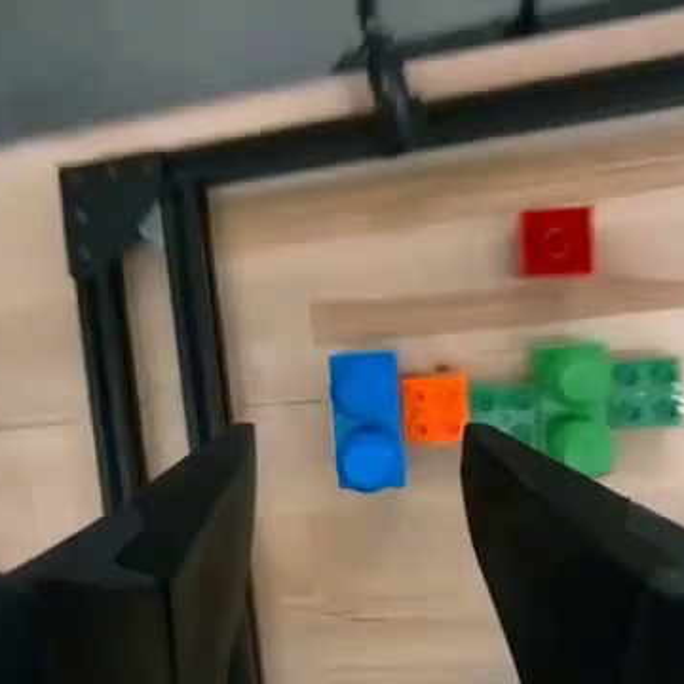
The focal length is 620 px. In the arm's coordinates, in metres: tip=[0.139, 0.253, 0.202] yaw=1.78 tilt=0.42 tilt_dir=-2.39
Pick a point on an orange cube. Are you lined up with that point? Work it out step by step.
Orange cube: pixel (432, 407)
Spot straight below the gripper: (425, 389)
Gap right in the image ≈ 0.003 m
Gap up in the image ≈ -0.009 m
Image right, in the arm's axes = (cos(yaw), sin(yaw)) = (cos(1.78), sin(1.78)) = (-0.208, 0.978)
Image up, in the arm's axes = (-sin(yaw), cos(yaw)) = (-0.978, -0.208)
Move = gap right * image right + gap up * image up = 0.003 * (-0.208, 0.978) + (-0.009) * (-0.978, -0.208) = (0.008, 0.005) m
New position = tip + move = (0.139, 0.253) + (0.008, 0.005) = (0.147, 0.258) m
Distance to move = sqrt(0.008^2 + 0.005^2) = 0.009 m
Lined up (within 0.02 m)? 0.009 < 0.02, so yes
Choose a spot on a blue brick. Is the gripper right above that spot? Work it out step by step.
Blue brick: pixel (365, 418)
Spot straight below the gripper: (425, 389)
Gap right in the image ≈ -0.025 m
Gap up in the image ≈ -0.012 m
Image right, in the arm's axes = (cos(yaw), sin(yaw)) = (cos(1.78), sin(1.78)) = (-0.208, 0.978)
Image up, in the arm's axes = (-sin(yaw), cos(yaw)) = (-0.978, -0.208)
Move = gap right * image right + gap up * image up = -0.025 * (-0.208, 0.978) + (-0.012) * (-0.978, -0.208) = (0.017, -0.022) m
New position = tip + move = (0.139, 0.253) + (0.017, -0.022) = (0.156, 0.231) m
Distance to move = sqrt(0.017^2 + (-0.022)^2) = 0.028 m
Lined up (within 0.02 m)? 0.028 >= 0.02, so no
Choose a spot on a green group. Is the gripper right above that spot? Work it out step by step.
Green group: pixel (582, 396)
Spot straight below the gripper: (425, 389)
Gap right in the image ≈ 0.071 m
Gap up in the image ≈ -0.002 m
Image right, in the arm's axes = (cos(yaw), sin(yaw)) = (cos(1.78), sin(1.78)) = (-0.208, 0.978)
Image up, in the arm's axes = (-sin(yaw), cos(yaw)) = (-0.978, -0.208)
Move = gap right * image right + gap up * image up = 0.071 * (-0.208, 0.978) + (-0.002) * (-0.978, -0.208) = (-0.013, 0.070) m
New position = tip + move = (0.139, 0.253) + (-0.013, 0.070) = (0.126, 0.323) m
Distance to move = sqrt((-0.013)^2 + 0.070^2) = 0.071 m
Lined up (within 0.02 m)? 0.071 >= 0.02, so no
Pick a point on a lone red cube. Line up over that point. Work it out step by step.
Lone red cube: pixel (557, 242)
Spot straight below the gripper: (425, 389)
Gap right in the image ≈ 0.062 m
Gap up in the image ≈ 0.070 m
Image right, in the arm's axes = (cos(yaw), sin(yaw)) = (cos(1.78), sin(1.78)) = (-0.208, 0.978)
Image up, in the arm's axes = (-sin(yaw), cos(yaw)) = (-0.978, -0.208)
Move = gap right * image right + gap up * image up = 0.062 * (-0.208, 0.978) + 0.070 * (-0.978, -0.208) = (-0.081, 0.046) m
New position = tip + move = (0.139, 0.253) + (-0.081, 0.046) = (0.058, 0.299) m
Distance to move = sqrt((-0.081)^2 + 0.046^2) = 0.093 m
Lined up before the move (within 0.02 m)? 0.093 >= 0.02, so no
